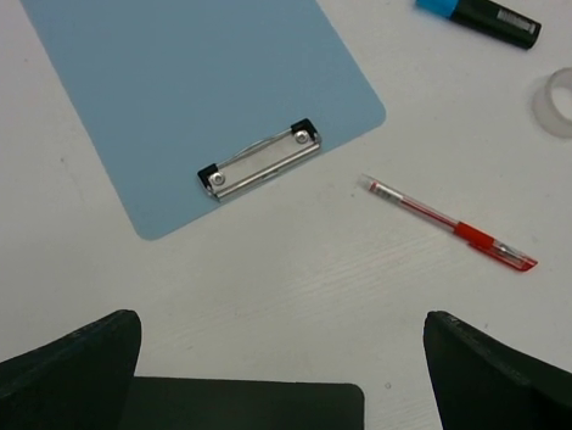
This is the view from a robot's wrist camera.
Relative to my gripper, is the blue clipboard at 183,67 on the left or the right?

Looks like left.

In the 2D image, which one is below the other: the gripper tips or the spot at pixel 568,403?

The spot at pixel 568,403 appears below the gripper tips in the 2D image.

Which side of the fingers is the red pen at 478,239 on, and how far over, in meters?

Around 0.141 m right.

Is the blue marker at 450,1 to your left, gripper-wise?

Nope

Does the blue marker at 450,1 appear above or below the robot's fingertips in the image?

In the image, the blue marker at 450,1 is above the robot's fingertips.

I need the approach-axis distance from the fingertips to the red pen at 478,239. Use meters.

0.161 m more.

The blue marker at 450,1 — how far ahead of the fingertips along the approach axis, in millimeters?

That'd be 331 mm.

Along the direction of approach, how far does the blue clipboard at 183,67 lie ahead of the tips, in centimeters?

About 28.6 cm, forward only.

